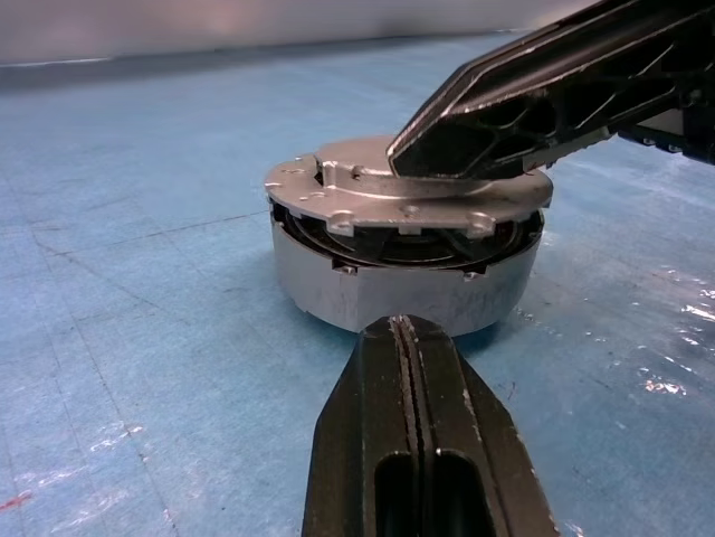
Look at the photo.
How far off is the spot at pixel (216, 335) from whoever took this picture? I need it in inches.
5.8 inches or so.
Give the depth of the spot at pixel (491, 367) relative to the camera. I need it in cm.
13.7 centimetres from the camera.
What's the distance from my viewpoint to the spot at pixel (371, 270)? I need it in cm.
That's 11.9 centimetres.
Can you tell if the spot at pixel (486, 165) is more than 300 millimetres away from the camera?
No.
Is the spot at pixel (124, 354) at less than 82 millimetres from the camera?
No.
